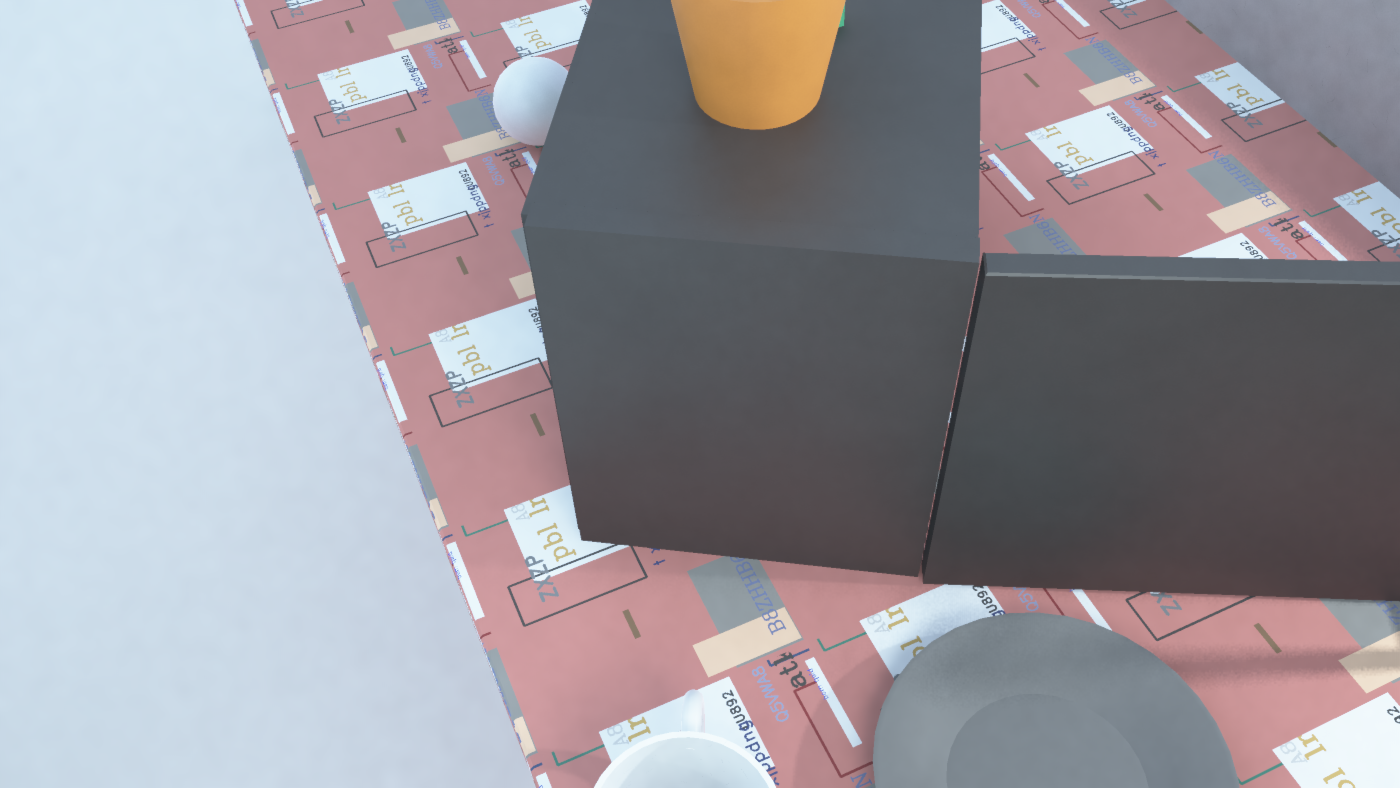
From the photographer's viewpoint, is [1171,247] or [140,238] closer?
[1171,247]

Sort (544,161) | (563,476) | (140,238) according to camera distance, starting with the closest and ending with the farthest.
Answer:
1. (544,161)
2. (563,476)
3. (140,238)

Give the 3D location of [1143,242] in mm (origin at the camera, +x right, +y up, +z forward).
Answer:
(319, 109, 934)

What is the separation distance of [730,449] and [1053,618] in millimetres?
204

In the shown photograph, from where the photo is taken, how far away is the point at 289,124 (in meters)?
1.045

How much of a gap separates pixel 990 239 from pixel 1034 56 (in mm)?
224

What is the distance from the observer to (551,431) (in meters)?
0.841

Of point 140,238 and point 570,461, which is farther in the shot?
point 140,238

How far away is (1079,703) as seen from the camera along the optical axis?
70.7 centimetres

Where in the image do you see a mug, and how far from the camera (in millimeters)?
[686, 759], 634 millimeters

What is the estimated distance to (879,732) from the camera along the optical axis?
680 mm

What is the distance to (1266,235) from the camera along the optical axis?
3.068 ft

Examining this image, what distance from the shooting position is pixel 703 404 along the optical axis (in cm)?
66.7

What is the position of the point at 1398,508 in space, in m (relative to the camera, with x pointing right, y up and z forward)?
(0.362, -0.059, 0.673)

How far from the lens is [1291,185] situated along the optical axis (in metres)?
0.967

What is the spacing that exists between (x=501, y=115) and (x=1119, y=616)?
570mm

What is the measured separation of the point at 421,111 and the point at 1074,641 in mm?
657

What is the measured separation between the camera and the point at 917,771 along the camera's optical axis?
67.8 centimetres
